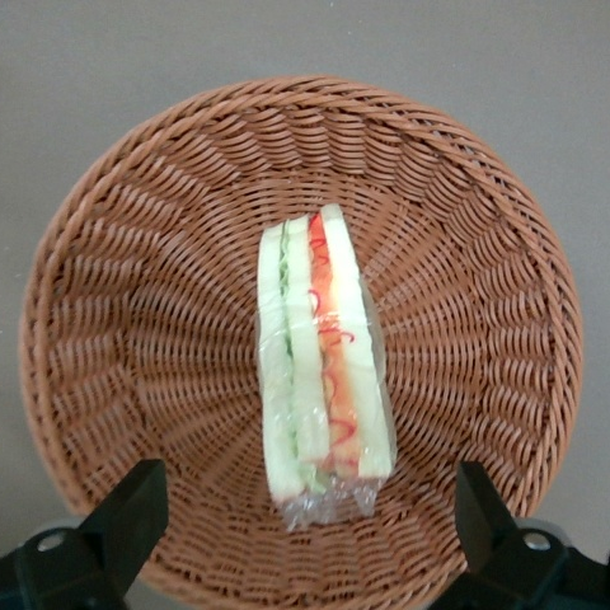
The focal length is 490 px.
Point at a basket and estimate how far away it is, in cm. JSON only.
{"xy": [137, 324], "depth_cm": 29.5}
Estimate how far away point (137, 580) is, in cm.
32.6
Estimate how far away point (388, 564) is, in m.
0.281
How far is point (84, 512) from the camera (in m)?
0.262
